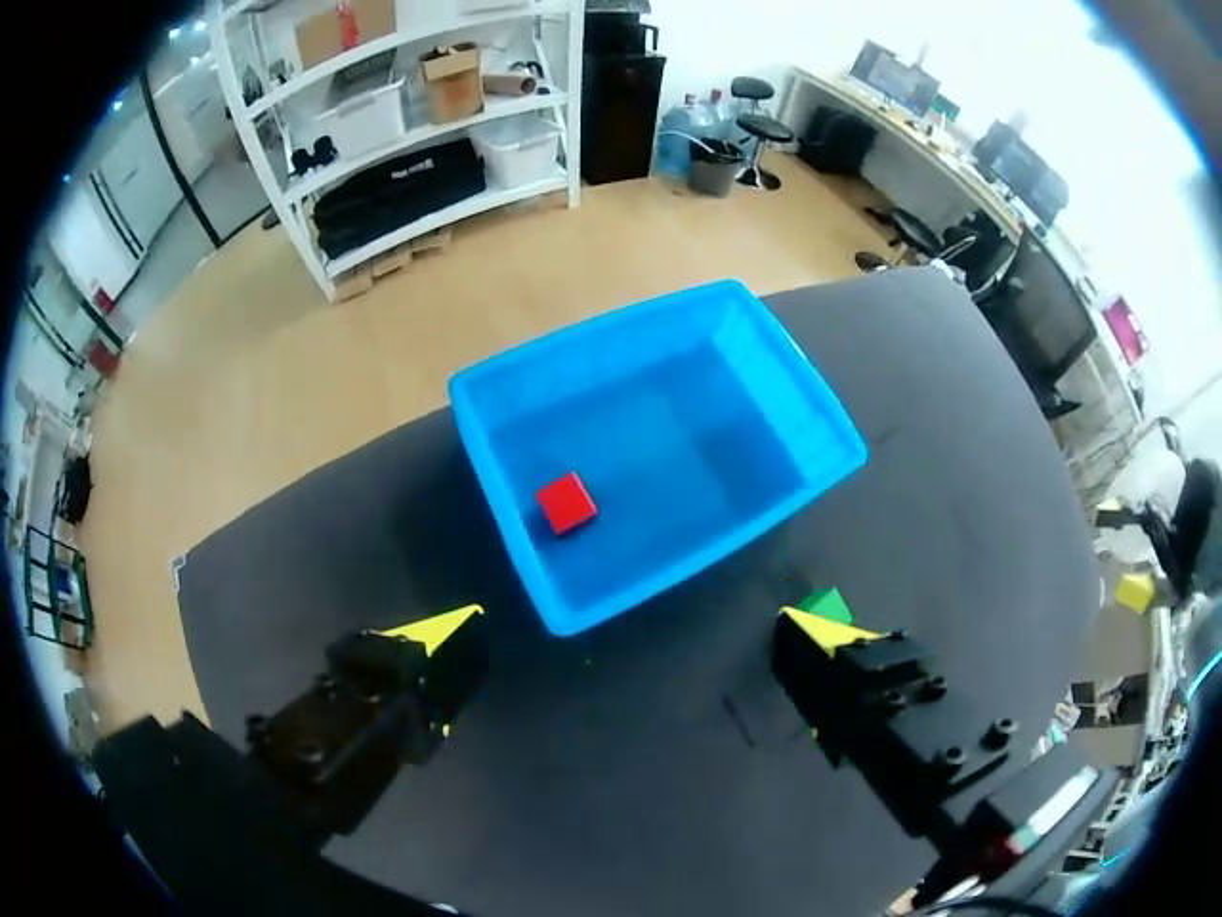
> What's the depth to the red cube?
approximately 24.4 centimetres
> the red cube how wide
approximately 2.9 centimetres
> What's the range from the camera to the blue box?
approximately 26.9 centimetres
